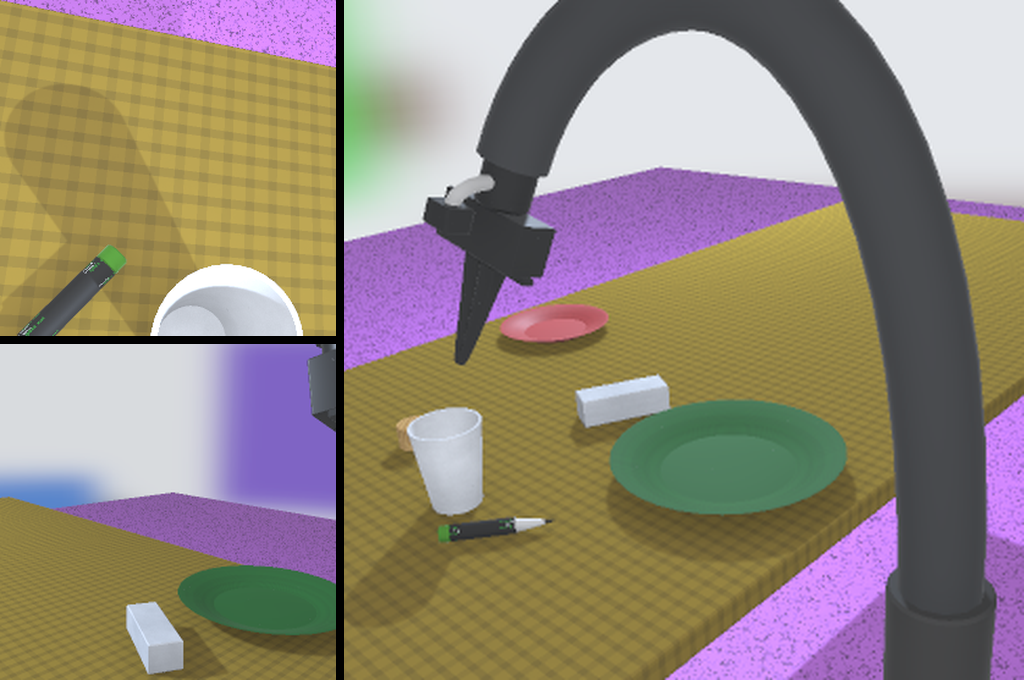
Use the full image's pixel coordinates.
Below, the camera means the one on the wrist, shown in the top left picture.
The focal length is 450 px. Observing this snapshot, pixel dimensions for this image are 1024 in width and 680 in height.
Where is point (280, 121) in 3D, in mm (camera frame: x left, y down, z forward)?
(-91, -37, 365)

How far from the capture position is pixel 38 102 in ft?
1.106

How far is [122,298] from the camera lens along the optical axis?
29.8cm

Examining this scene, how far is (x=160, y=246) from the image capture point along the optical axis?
31.4cm

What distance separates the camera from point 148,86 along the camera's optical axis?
1.169 ft

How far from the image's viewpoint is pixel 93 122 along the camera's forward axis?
33.9 centimetres

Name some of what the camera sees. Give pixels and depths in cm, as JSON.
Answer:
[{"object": "marker", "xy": [58, 313], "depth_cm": 27.3}]

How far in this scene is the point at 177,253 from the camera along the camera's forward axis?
0.314m

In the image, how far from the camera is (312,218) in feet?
1.115

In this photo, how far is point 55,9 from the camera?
1286mm

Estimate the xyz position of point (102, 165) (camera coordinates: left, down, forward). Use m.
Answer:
(0.045, -0.001, 0.328)
